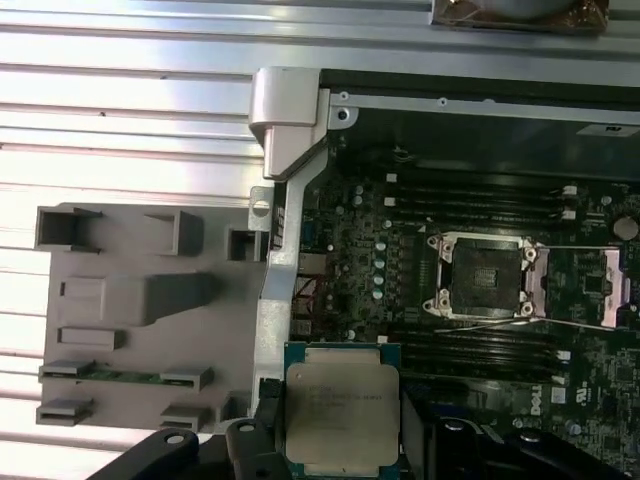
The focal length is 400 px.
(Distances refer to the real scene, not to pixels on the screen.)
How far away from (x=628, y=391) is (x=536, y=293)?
114 mm

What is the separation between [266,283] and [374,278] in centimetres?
15.2

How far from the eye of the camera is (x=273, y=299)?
0.198 metres

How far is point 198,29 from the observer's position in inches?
15.10

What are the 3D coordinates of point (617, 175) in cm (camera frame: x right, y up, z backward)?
(24.8, 5.8, -32.5)

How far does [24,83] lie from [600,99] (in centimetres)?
48.3

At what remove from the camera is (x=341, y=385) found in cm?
15.0

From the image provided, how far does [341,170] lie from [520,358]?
0.223 m

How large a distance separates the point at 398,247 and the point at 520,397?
0.165m

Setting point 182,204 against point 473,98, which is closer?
point 473,98

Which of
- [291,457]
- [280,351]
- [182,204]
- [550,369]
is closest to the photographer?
[291,457]

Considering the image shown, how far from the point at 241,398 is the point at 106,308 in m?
0.163

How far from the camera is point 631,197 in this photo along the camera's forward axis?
13.29 inches

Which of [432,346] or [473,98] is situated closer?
[473,98]

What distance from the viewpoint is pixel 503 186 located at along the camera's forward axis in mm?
342

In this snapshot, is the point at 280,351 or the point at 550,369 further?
the point at 550,369

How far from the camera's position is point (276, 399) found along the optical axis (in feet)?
0.448

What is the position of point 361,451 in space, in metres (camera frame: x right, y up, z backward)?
(0.016, -0.078, -0.149)

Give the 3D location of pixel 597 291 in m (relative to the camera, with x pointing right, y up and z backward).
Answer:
(0.239, -0.039, -0.336)

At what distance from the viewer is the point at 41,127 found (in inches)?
15.25

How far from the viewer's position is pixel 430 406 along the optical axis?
0.129 meters

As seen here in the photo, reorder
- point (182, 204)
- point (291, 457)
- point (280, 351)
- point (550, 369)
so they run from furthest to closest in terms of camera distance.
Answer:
point (182, 204)
point (550, 369)
point (280, 351)
point (291, 457)

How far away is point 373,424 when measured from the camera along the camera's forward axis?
0.149 meters
